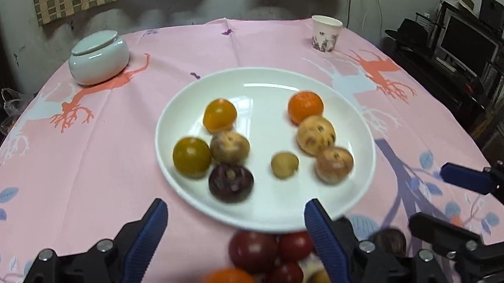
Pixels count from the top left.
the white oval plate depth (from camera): 32.4 cm
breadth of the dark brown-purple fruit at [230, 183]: 4.1 cm
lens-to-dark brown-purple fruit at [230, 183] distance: 19.7 cm
